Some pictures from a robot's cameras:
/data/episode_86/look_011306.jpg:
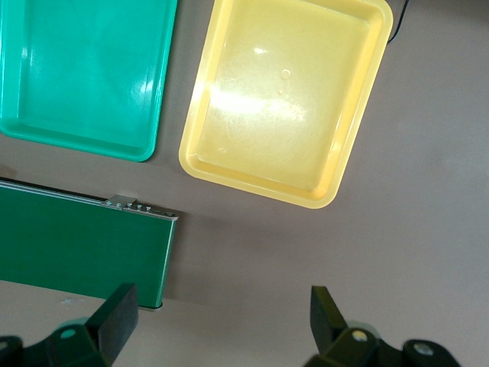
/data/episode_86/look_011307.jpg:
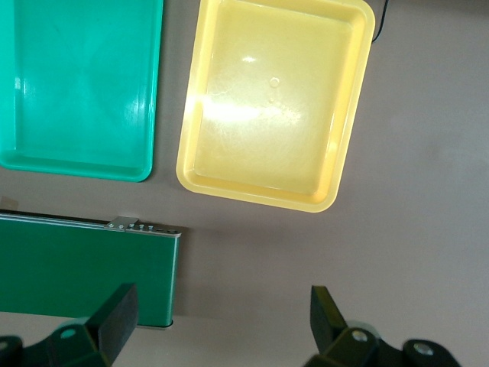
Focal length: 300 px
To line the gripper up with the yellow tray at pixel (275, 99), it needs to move 0.06 meters right.
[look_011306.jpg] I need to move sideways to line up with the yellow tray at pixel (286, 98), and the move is 0.08 meters right.
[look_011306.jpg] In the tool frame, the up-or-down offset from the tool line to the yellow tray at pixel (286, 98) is 0.16 meters up.
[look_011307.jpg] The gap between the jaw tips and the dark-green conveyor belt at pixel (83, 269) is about 0.38 meters.
